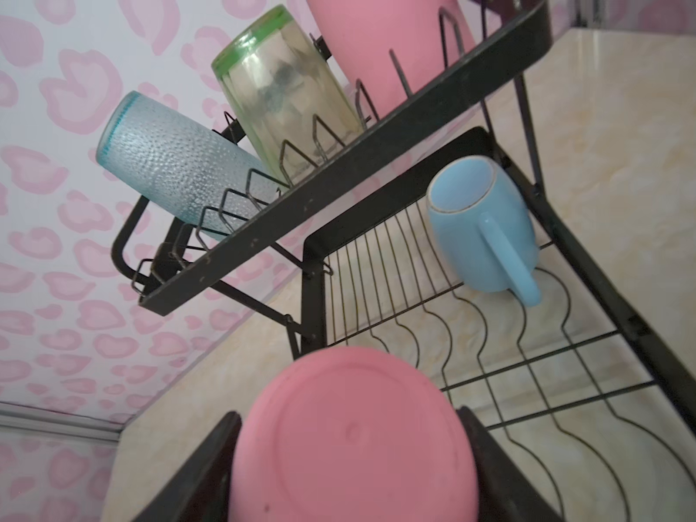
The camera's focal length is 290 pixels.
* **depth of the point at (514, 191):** 23.9 cm
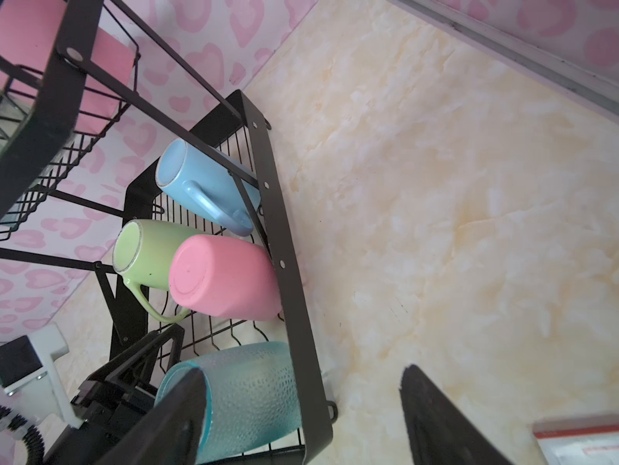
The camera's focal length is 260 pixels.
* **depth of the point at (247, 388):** 18.7 cm
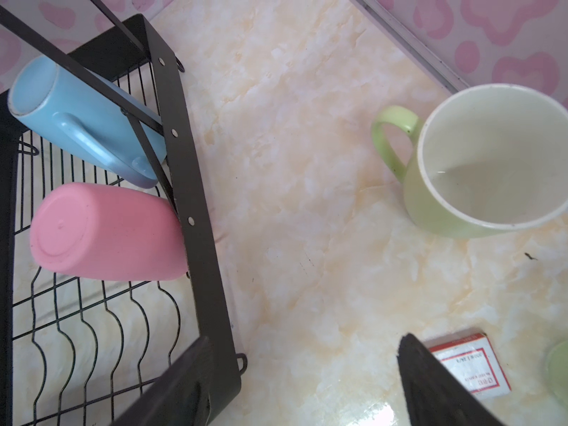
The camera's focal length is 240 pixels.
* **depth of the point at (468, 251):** 20.6 cm
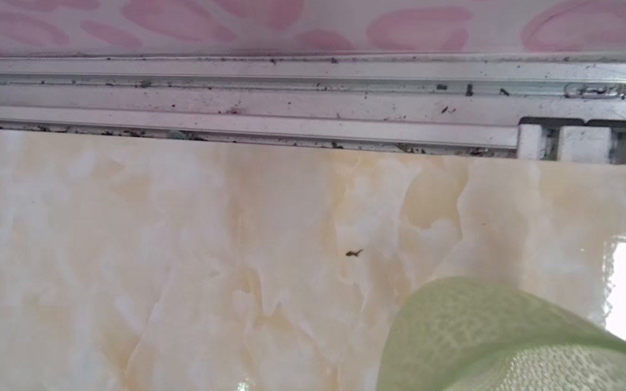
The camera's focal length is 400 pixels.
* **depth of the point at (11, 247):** 28.5 cm
